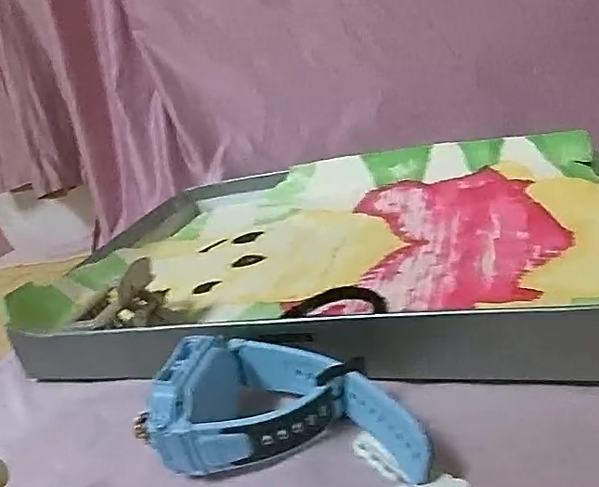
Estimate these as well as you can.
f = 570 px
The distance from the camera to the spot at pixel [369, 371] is 228 mm.
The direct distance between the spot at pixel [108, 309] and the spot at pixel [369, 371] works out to 142 mm.
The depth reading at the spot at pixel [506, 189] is 386 mm.
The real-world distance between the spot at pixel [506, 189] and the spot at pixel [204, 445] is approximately 290 mm.
